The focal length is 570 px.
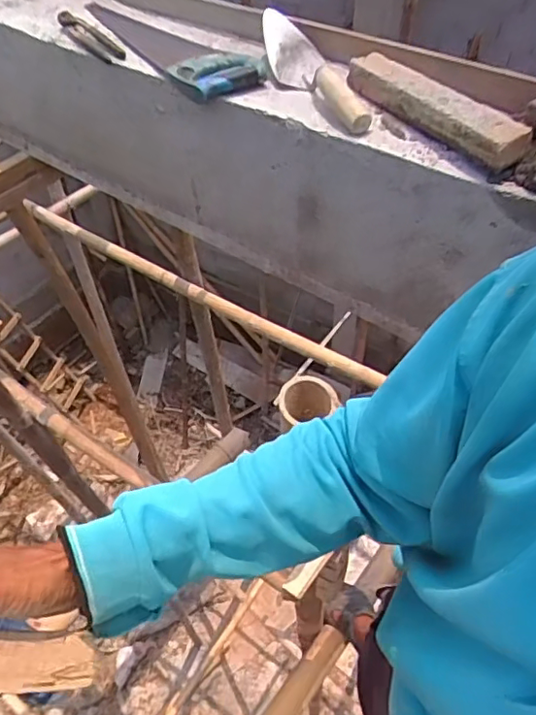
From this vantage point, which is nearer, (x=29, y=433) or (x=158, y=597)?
(x=158, y=597)

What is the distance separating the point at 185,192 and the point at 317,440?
2.613ft

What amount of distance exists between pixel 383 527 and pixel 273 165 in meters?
0.674

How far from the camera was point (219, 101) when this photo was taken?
2.948ft

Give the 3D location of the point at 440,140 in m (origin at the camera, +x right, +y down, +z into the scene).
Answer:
(0.233, -0.294, 0.785)

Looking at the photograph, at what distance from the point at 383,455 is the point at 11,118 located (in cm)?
136.6

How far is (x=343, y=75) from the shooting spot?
2.903 feet

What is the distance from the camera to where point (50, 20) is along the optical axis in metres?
1.120

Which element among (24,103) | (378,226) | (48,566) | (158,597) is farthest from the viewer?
(24,103)

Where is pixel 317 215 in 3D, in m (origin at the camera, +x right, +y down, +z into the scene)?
(0.083, -0.240, 0.976)

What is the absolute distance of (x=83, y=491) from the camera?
7.719 feet

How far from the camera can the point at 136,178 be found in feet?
3.963

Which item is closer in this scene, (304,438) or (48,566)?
(48,566)

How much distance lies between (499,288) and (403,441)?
0.124m

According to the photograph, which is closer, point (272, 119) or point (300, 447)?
point (300, 447)

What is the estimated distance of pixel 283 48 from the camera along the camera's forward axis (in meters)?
0.928

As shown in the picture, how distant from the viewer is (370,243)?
0.967 m

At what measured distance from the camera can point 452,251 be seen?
2.724 feet

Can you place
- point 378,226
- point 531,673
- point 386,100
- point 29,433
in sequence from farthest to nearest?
point 29,433 > point 378,226 > point 386,100 > point 531,673

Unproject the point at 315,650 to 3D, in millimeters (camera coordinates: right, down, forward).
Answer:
(112, 701, 1322)

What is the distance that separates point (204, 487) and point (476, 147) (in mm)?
575

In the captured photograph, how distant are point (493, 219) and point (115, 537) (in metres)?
0.626

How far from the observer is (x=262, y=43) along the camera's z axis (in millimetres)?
954
